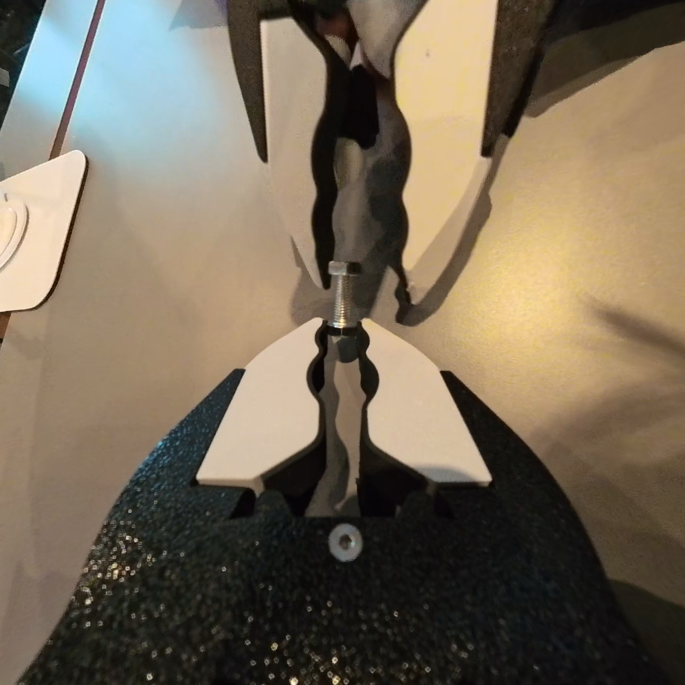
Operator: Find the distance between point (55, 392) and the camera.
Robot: 228 mm
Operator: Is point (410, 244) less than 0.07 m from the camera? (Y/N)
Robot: N
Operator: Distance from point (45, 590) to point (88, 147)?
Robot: 382 mm
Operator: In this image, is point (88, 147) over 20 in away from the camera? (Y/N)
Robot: N
